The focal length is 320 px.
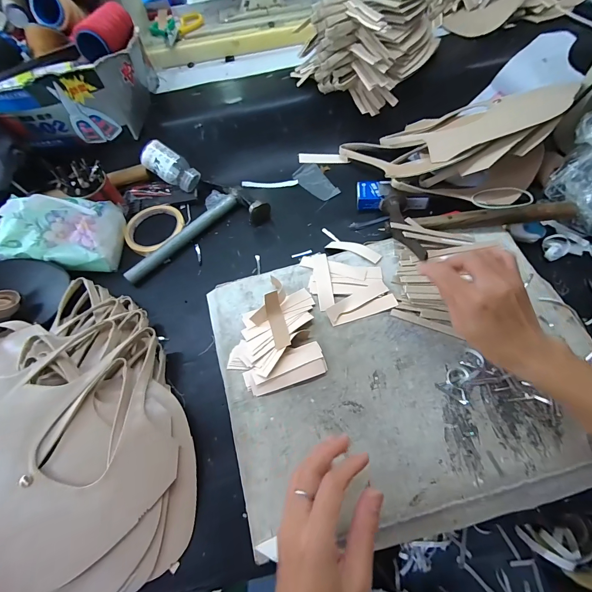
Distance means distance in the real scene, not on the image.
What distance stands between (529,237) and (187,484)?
0.52 metres

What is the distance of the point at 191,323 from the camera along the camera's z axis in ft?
1.45

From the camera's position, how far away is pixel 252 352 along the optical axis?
369mm

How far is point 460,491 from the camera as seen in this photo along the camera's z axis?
0.30m

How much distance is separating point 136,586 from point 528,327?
425mm

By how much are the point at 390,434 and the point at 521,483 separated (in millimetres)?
119

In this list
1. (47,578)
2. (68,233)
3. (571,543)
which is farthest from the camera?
(68,233)

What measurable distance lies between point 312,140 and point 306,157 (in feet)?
0.10

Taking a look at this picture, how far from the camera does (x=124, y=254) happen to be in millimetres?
501

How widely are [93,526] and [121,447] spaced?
0.07 m

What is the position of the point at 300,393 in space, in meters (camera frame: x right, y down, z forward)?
(0.005, 0.107, 0.354)

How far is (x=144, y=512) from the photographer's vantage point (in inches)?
11.95

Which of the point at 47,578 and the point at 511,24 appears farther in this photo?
the point at 511,24

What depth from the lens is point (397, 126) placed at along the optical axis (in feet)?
1.85

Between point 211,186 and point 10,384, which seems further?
point 211,186

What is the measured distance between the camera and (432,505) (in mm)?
296

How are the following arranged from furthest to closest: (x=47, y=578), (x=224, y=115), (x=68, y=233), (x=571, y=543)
(x=224, y=115) > (x=68, y=233) > (x=571, y=543) > (x=47, y=578)

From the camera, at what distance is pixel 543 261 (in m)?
0.43

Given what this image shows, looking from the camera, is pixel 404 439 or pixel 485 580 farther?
pixel 485 580

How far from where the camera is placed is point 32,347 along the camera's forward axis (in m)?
0.38

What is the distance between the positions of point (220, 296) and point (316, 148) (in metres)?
0.33

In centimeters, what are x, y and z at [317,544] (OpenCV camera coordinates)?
(1.4, 16.6, 21.8)

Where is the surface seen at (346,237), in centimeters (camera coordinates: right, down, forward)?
(7.6, -8.8, 47.9)
